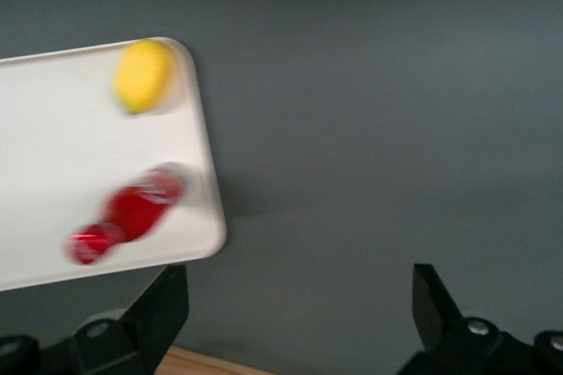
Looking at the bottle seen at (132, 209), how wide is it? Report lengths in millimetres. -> 48 mm
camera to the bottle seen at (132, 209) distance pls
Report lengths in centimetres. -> 36 cm
